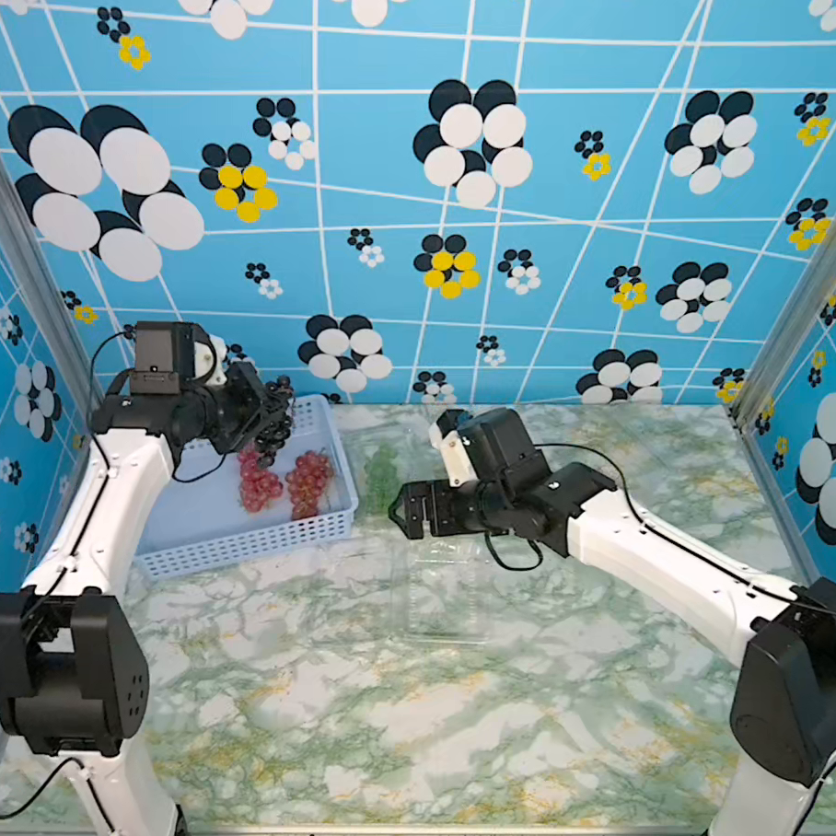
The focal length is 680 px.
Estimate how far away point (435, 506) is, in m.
0.768
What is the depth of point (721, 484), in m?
1.125
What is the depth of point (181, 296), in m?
1.094
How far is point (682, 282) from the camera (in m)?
1.068
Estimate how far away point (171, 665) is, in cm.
93.3
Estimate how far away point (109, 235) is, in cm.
100.3
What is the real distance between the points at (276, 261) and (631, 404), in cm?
68.5
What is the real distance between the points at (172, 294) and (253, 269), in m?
0.146
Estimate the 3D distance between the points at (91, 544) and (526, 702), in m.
0.615
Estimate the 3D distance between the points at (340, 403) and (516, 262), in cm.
40.8
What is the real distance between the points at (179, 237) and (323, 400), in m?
0.335
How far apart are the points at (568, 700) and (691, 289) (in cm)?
66.6
